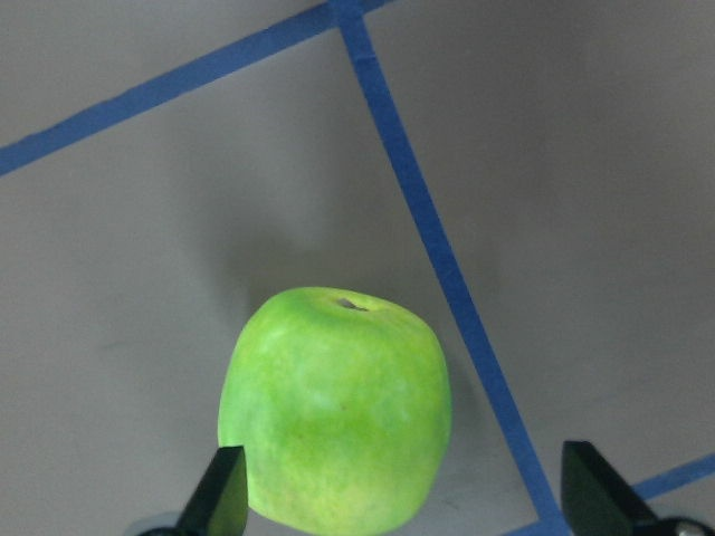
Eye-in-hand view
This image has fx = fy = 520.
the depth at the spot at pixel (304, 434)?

Approximately 16 centimeters.

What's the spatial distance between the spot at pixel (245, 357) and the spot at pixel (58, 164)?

Approximately 11 centimeters.

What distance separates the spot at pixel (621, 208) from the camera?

Approximately 21 centimeters.

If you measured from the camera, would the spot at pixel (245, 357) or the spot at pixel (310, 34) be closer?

The spot at pixel (245, 357).

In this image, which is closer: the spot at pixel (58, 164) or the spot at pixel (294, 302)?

The spot at pixel (294, 302).

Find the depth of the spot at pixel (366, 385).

Approximately 16 centimeters.

